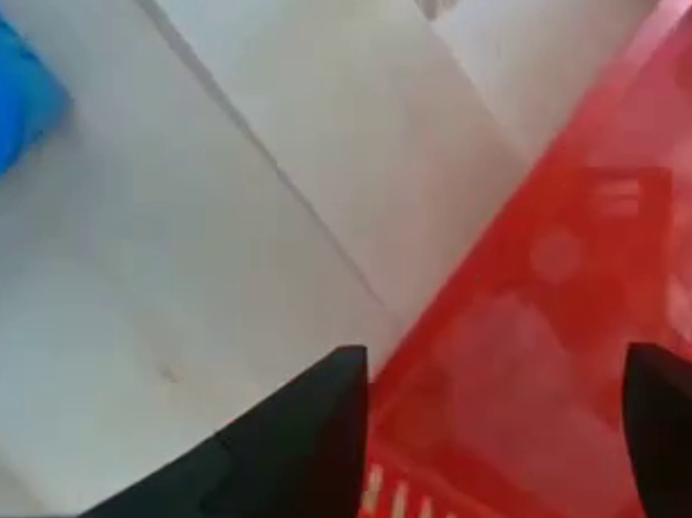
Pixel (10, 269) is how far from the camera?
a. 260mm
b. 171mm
b
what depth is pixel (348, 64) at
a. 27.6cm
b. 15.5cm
b
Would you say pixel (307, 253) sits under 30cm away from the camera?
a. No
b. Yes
b
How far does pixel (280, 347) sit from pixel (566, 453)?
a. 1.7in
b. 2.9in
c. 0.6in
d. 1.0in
b
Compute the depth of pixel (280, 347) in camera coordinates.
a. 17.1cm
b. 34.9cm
a
